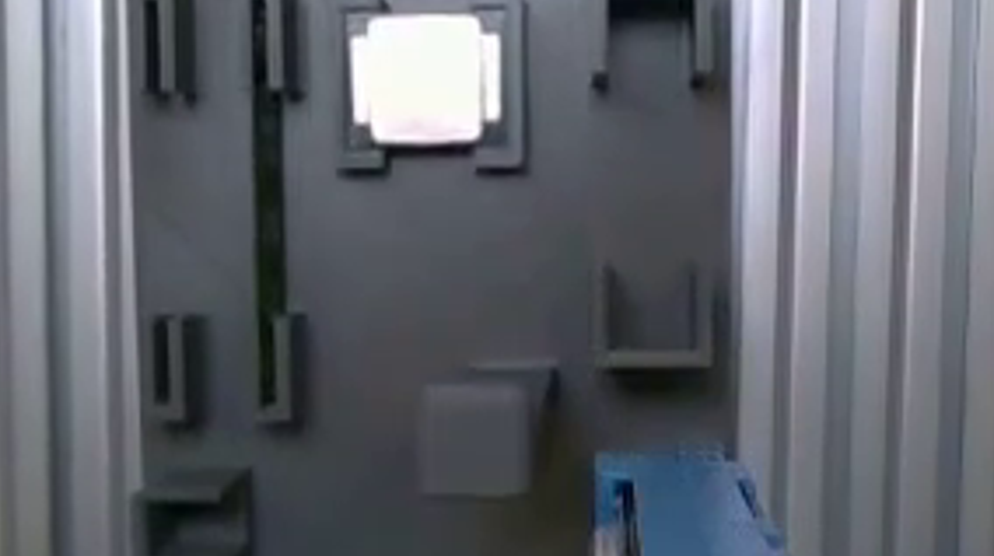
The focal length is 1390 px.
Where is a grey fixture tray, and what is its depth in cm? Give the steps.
Position in the image: (397, 337)
Edges: (135, 266), (730, 261)
Apparent span = sqrt((730 - 135)^2 + (266 - 261)^2) = 595 px
True span ≈ 20.3 cm
Distance from the camera = focal length * true span / apparent span = 1390 * 20.3 / 595 = 47.4 cm
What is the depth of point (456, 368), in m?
0.476
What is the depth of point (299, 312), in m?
0.471
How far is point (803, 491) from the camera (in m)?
0.485
